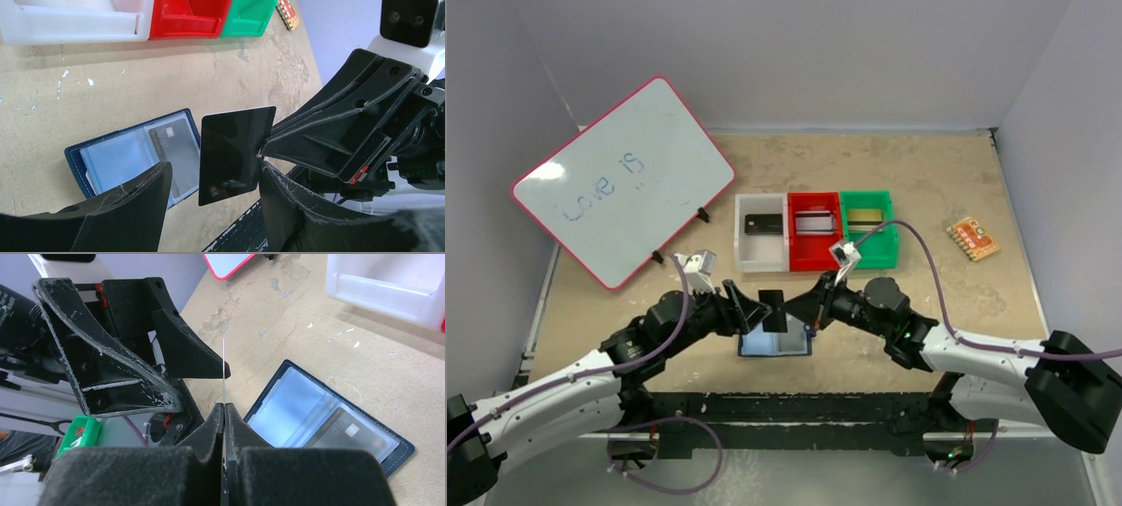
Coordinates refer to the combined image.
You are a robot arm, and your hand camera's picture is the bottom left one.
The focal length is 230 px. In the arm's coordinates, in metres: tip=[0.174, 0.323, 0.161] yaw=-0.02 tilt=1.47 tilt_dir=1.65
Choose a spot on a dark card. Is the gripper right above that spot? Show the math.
Dark card: at (346, 433)
Spot straight below the gripper: (325, 448)
Gap right in the image ~ 0.027 m
Gap up in the image ~ 0.008 m
Image right, in the arm's axes = (cos(yaw), sin(yaw)) = (cos(-0.02), sin(-0.02)) = (1.000, -0.020)
Image up, in the arm's axes = (-sin(yaw), cos(yaw)) = (0.020, 1.000)
Move = gap right * image right + gap up * image up = 0.027 * (1.000, -0.020) + 0.008 * (0.020, 1.000) = (0.027, 0.007) m
New position = tip + move = (0.174, 0.323) + (0.027, 0.007) = (0.201, 0.330) m
Distance to move = sqrt(0.027**2 + 0.007**2) = 0.028 m
Lined up (within 0.02 m)? 0.028 >= 0.02, so no
